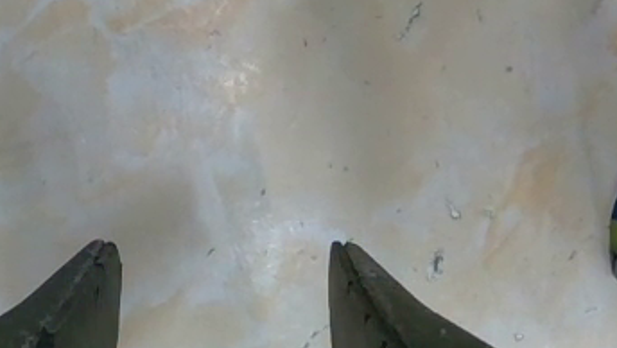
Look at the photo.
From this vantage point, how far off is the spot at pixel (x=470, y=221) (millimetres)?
214 millimetres
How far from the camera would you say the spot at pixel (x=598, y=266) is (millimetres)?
240 millimetres
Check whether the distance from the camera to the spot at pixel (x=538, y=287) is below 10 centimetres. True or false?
false
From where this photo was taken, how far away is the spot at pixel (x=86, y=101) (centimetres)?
15.9 centimetres
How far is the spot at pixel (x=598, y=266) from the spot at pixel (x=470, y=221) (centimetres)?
5.2 centimetres
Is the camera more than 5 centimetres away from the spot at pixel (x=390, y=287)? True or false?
true
